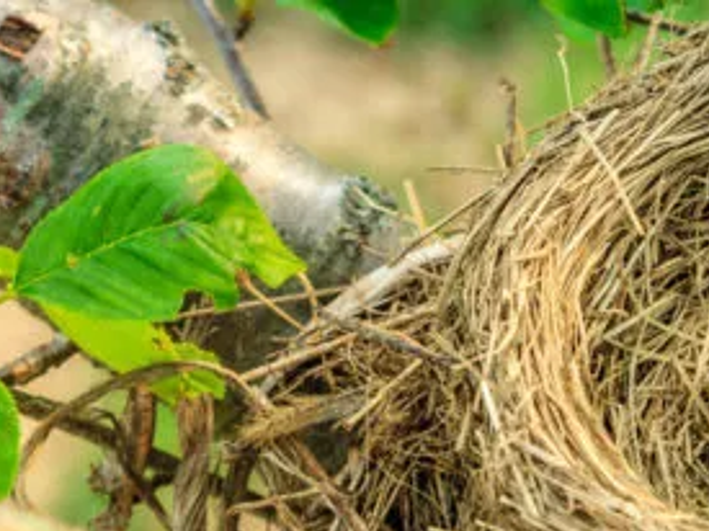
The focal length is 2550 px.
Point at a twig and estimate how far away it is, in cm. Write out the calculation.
Position in the image: (88, 429)
Endpoints: (11, 393), (179, 467)
Size in pixels = √((179 - 11)² + (467 - 393)²) = 184 px
Actual size ≈ 3.4 cm
Depth = focal length · actual size / size in pixels = 2550 · 3.4 / 184 = 47.1 cm
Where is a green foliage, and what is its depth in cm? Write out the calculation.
Position in the image: (153, 241)
Endpoints: (21, 264), (266, 220)
Size in pixels = √((266 - 21)² + (264 - 220)²) = 249 px
Actual size ≈ 3.9 cm
Depth = focal length · actual size / size in pixels = 2550 · 3.9 / 249 = 39.9 cm
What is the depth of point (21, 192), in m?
0.476
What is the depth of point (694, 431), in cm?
53.1
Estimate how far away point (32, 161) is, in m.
0.474
